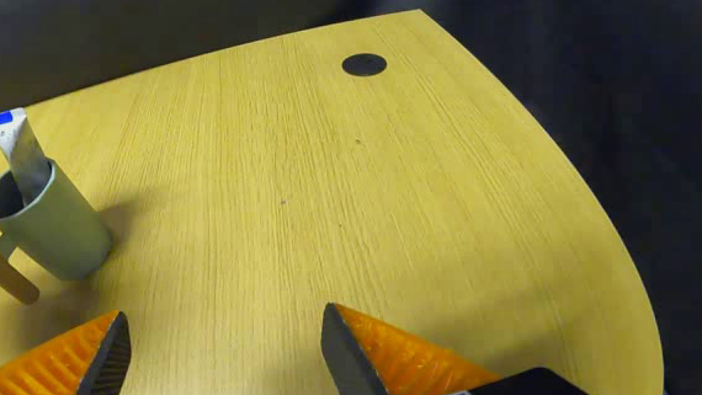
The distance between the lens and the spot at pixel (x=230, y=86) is 17.9 inches.
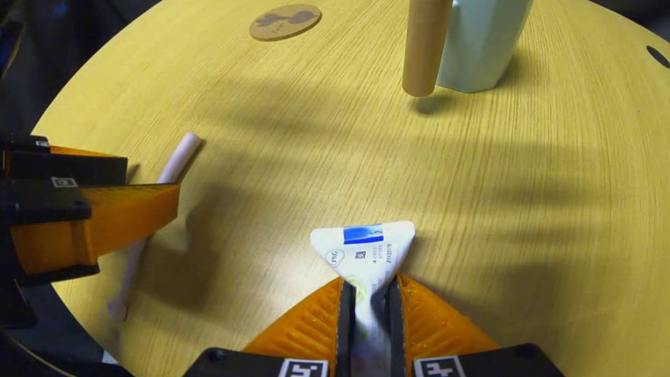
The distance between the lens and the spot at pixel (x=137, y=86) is 10.7 inches.
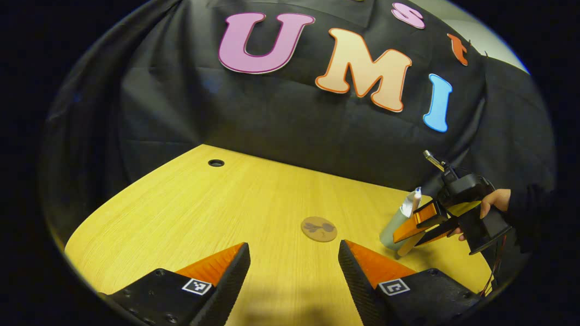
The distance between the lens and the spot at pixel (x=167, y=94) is 18.9 inches.
